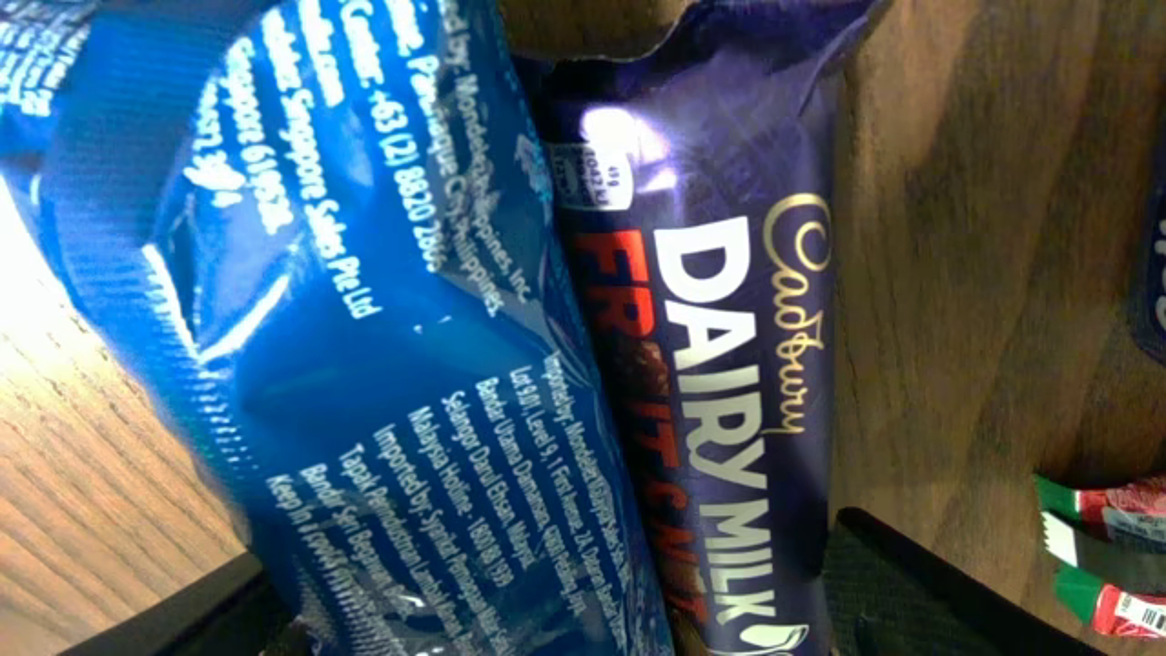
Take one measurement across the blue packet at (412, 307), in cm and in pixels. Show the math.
Real size ~ 3.9 cm
Endpoints: (141, 379), (564, 267)
Size in the image = sqrt((564 - 141)**2 + (379 - 267)**2) = 438 px
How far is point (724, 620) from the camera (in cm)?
9.6
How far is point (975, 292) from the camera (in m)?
0.09
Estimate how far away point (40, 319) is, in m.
0.09
